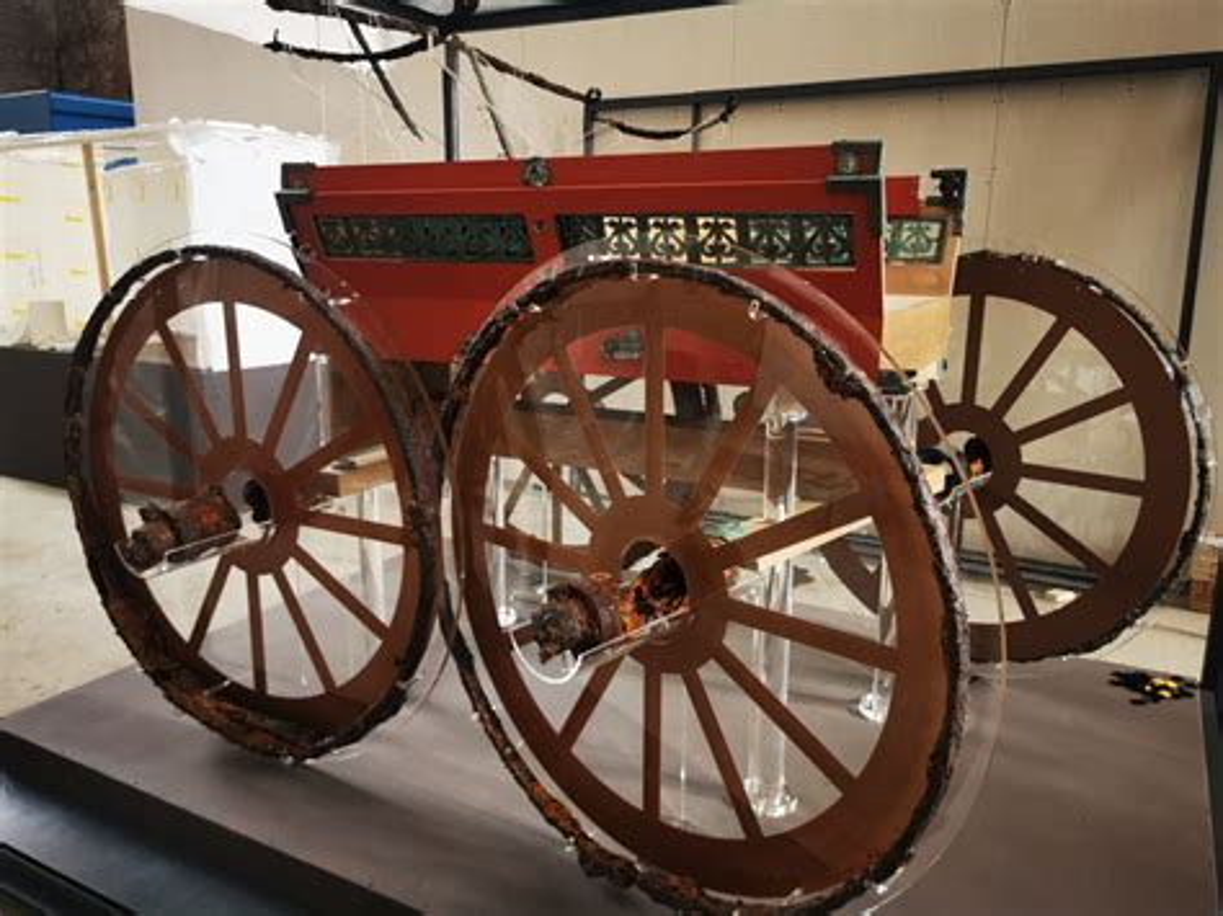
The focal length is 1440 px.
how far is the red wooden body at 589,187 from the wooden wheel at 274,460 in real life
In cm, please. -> approximately 75 centimeters
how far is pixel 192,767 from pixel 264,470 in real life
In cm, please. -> approximately 57 centimeters
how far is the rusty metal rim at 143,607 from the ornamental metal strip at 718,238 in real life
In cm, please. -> approximately 138 centimeters
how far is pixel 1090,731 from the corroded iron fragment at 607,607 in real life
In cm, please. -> approximately 118 centimeters
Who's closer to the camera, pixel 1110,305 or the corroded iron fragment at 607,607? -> the corroded iron fragment at 607,607
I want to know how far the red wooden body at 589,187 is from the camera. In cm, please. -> approximately 227 centimeters
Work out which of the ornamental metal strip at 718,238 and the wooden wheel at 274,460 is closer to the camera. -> the ornamental metal strip
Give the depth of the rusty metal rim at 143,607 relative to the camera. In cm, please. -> approximately 280 centimeters
